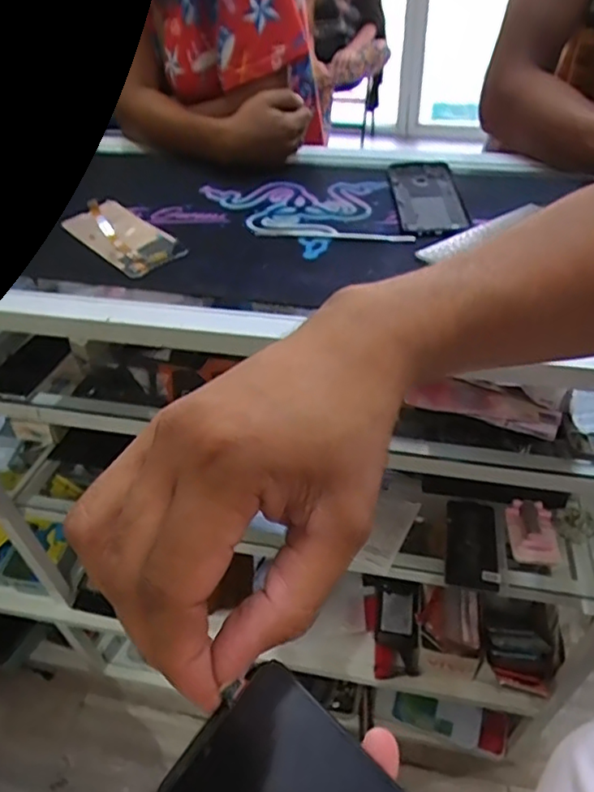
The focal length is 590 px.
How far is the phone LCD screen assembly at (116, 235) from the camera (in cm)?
62.5
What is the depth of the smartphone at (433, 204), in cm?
67.0
